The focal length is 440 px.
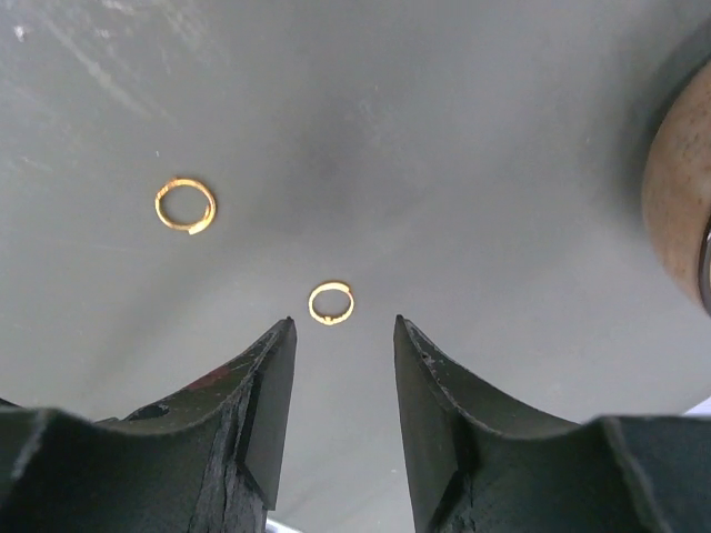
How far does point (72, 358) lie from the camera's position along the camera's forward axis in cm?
19.2

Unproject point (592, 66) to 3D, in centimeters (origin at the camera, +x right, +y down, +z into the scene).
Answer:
(9.3, -8.0, 16.8)

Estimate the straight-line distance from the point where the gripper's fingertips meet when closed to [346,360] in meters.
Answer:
0.077

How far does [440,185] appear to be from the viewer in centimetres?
18.3

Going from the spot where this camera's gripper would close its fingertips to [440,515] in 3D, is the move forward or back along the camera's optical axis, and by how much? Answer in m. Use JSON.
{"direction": "back", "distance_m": 0.073}

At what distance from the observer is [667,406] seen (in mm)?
298

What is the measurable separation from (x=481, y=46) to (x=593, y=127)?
0.208 ft

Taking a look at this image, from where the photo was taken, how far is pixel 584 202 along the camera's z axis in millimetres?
200

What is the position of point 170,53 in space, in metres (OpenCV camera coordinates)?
(-0.061, -0.071, 0.141)

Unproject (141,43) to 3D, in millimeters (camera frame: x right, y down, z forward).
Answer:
(-69, -73, 138)

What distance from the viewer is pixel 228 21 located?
0.458 feet

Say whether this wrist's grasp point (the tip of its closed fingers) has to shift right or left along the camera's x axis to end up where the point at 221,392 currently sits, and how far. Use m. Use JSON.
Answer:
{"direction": "left", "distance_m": 0.023}

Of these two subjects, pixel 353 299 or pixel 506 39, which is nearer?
pixel 506 39

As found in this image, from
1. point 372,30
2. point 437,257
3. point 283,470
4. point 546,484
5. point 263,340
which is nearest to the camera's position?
point 546,484

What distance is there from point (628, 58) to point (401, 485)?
0.266 meters

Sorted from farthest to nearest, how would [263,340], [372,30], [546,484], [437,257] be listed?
[437,257], [372,30], [263,340], [546,484]

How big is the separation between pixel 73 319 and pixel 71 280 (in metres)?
0.020

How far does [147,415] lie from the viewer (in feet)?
0.233

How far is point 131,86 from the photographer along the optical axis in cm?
14.4

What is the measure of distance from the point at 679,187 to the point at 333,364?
0.531 feet

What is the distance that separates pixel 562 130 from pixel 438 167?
5.5 cm

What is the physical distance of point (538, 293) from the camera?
0.223m

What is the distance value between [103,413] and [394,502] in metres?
0.193

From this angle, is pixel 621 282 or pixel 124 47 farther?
pixel 621 282

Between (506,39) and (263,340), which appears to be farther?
(506,39)

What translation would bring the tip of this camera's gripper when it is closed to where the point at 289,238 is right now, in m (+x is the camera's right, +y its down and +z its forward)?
(-0.024, -0.034, 0.033)

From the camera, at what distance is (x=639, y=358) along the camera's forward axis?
265mm
